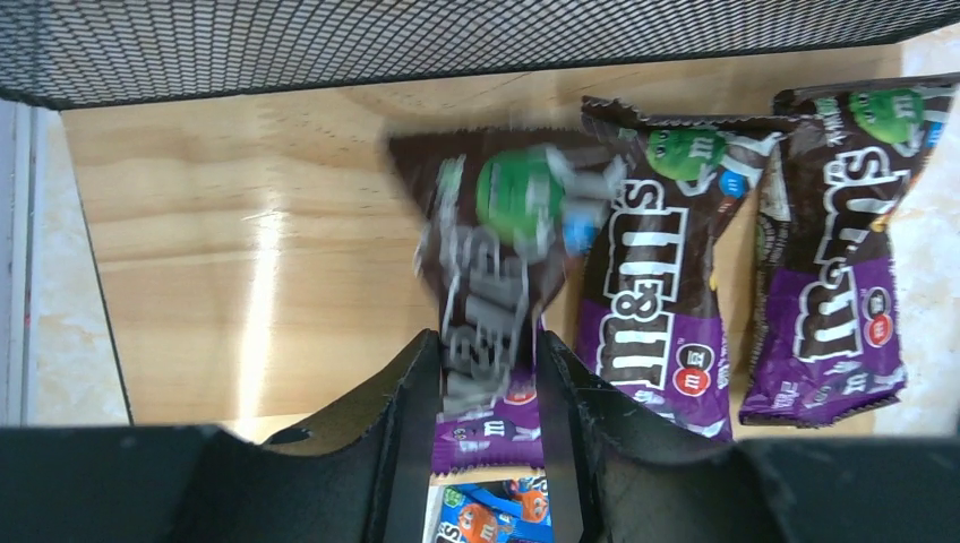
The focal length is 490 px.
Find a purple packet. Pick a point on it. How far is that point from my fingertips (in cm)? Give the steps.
Where the fingertips would meet: at (488, 335), depth ~ 14.9 cm
Purple packet: at (828, 373), depth ~ 16.1 cm
Forward = object depth - fingertip depth = 16.1 - 14.9 = 1.2 cm
Right of the fingertips ~ 11.3 cm
Down from the fingertips ~ 1.5 cm
Straight-line distance = sqrt(forward**2 + right**2 + down**2) = sqrt(1.2**2 + 11.3**2 + 1.5**2) = 11.5 cm
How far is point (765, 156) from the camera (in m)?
0.142
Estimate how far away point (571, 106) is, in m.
0.165
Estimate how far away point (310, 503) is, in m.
0.049
